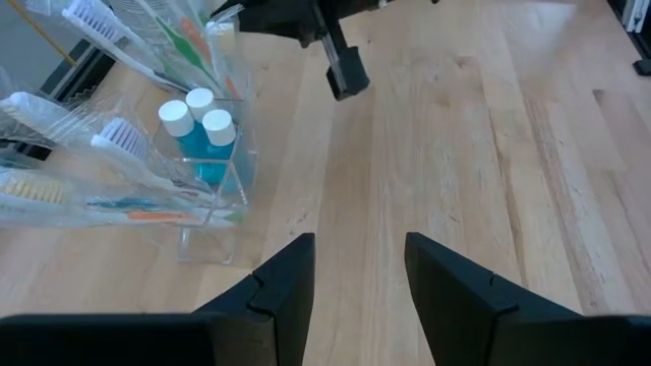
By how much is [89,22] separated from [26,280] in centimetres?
22.9

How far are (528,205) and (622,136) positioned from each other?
6.65 inches

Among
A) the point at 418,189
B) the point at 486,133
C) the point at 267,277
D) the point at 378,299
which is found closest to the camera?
the point at 267,277

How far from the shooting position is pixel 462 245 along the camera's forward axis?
1.007 feet

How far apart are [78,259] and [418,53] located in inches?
17.97

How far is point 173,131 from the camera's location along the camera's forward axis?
10.26 inches

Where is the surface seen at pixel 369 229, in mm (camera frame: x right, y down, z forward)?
(40, 41, 314)

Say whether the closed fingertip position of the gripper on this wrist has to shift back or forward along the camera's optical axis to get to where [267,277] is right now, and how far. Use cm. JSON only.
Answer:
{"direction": "back", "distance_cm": 3.6}

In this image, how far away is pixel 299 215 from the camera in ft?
1.050

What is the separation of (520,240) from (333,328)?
0.195 m

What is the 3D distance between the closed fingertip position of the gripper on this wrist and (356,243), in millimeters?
200

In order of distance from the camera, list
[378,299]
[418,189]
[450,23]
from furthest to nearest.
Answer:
[450,23]
[418,189]
[378,299]

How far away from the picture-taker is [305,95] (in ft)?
1.329

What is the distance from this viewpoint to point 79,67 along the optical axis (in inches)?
15.68

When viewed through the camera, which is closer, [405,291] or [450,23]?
[405,291]

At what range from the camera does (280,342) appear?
63mm

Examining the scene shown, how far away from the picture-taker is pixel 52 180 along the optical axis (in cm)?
15.4

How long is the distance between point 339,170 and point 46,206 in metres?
0.245

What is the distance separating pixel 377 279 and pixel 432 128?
0.191 metres

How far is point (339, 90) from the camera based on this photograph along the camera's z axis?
0.945ft

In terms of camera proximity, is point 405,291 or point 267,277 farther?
point 405,291

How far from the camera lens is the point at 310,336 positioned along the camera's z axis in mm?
264

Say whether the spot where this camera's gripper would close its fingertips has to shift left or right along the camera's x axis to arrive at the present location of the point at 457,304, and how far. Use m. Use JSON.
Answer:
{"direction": "right", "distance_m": 0.018}

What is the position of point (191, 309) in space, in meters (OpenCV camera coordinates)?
(-0.113, 0.103, 0.272)

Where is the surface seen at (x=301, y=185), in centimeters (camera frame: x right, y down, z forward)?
(-2.7, -0.1, 33.7)

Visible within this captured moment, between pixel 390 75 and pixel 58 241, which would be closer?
pixel 58 241

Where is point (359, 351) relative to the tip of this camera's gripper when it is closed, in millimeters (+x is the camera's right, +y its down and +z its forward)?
(15, 111, 149)
